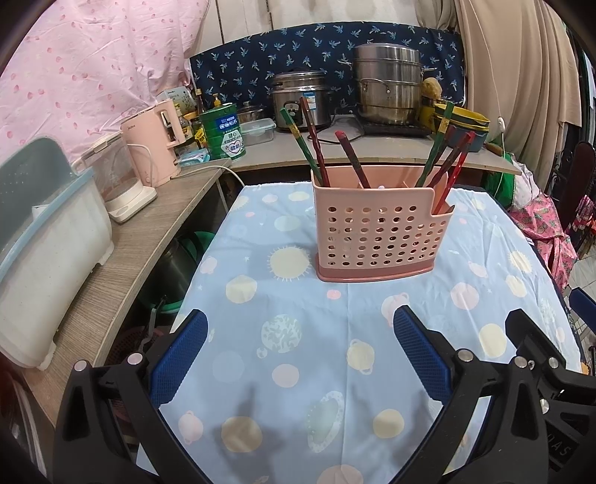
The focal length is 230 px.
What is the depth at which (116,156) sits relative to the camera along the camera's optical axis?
485mm

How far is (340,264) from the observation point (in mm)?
301

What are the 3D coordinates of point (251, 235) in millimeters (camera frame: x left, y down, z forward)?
(85, -11, 411)

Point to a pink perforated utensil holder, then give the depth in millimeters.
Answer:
(376, 233), 261 millimeters

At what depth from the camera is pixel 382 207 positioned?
240 mm

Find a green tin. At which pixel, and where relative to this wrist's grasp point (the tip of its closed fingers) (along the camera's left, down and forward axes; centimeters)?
(224,130), offset (23.4, -38.4, 50.5)

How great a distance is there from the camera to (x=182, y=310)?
0.308 meters

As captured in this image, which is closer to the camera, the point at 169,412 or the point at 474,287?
the point at 169,412

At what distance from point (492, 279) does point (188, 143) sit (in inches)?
40.31

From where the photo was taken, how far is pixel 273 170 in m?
0.672

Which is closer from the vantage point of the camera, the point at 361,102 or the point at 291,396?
the point at 291,396

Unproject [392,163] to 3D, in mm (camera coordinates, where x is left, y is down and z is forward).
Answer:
(-279, -232, 610)

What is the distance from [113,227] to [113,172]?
215 mm

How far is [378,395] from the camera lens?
0.195 metres

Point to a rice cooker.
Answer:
[295,96]

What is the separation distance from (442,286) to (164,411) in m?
0.410

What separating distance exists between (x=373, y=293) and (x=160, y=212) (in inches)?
18.64

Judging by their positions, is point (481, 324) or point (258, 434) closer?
point (258, 434)

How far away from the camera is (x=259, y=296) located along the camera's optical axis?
309 mm

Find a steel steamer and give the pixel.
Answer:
(387,86)

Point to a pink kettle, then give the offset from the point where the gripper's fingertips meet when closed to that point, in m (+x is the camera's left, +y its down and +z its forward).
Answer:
(157, 145), offset (0.414, -0.316, 0.405)

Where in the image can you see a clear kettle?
(123, 186)

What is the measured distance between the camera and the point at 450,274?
0.960 ft
